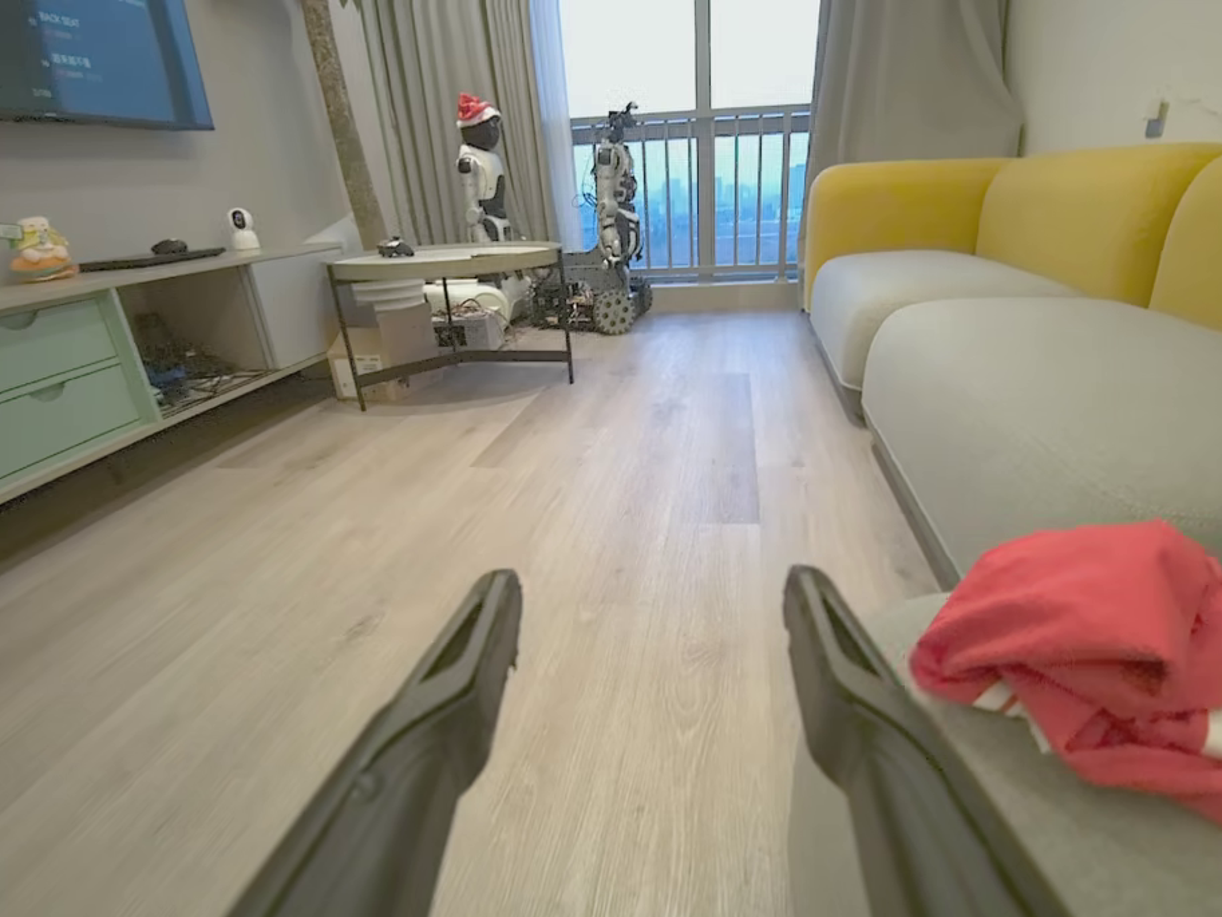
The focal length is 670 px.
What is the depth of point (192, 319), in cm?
206.0
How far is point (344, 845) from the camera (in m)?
0.07
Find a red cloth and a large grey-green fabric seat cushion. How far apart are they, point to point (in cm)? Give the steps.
Red cloth: pixel (1096, 613), depth: about 30.2 cm
Large grey-green fabric seat cushion: pixel (1067, 410), depth: about 80.4 cm
Offset in the image plane: about 33.7 cm
Depth offset = 80.4 - 30.2 = 50.2 cm
Straight-line distance = sqrt(offset in the image plane^2 + depth offset^2) = sqrt(33.7^2 + 50.2^2) = 60.5 cm
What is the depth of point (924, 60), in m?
2.95
